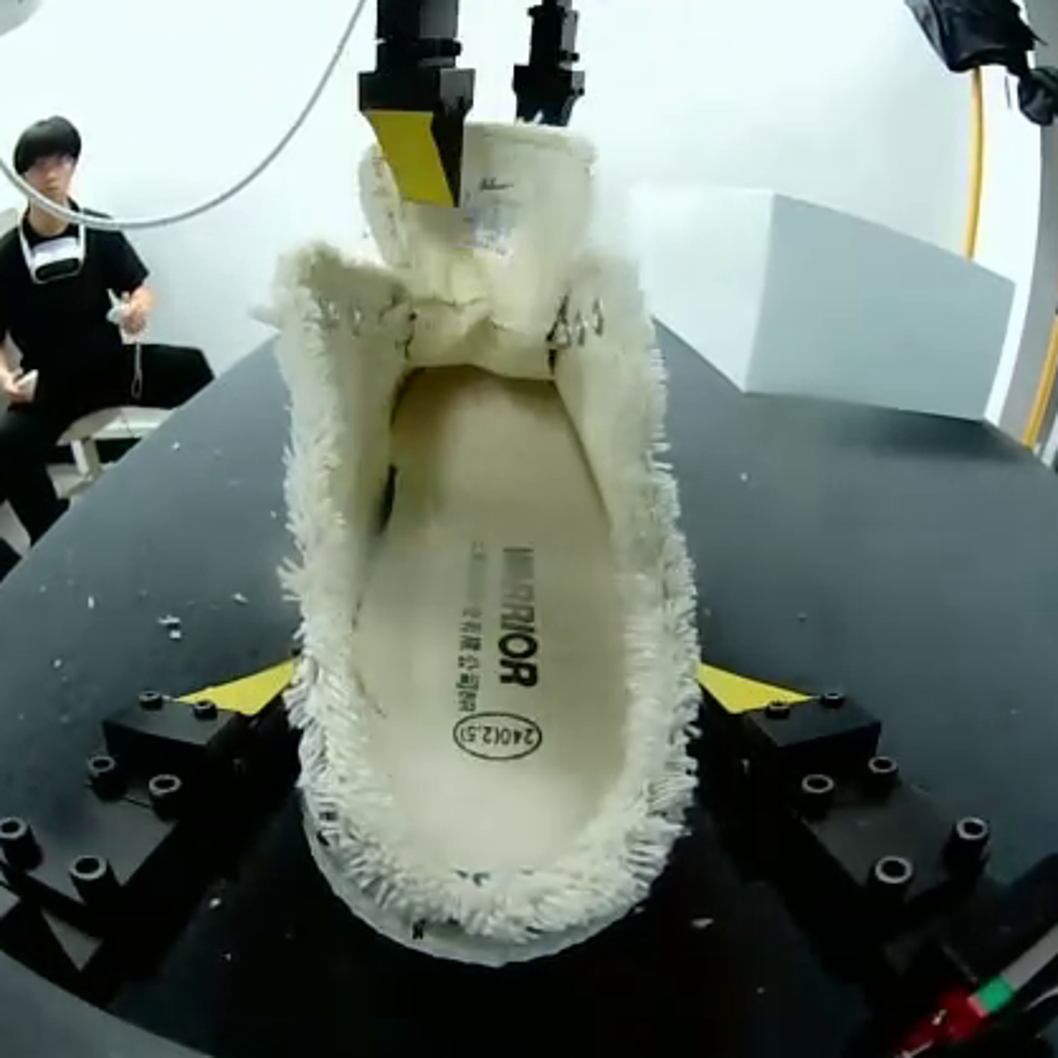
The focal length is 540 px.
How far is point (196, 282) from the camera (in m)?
1.430
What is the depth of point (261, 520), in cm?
19.3
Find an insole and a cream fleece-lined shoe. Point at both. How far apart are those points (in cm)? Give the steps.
Insole: at (489, 623), depth: about 12.0 cm
Cream fleece-lined shoe: at (497, 694), depth: about 10.4 cm
Offset in the image plane: about 1.1 cm
Depth offset = 12.0 - 10.4 = 1.6 cm
Total distance = sqrt(offset in the image plane^2 + depth offset^2) = sqrt(1.1^2 + 1.6^2) = 1.9 cm
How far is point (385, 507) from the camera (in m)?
0.147
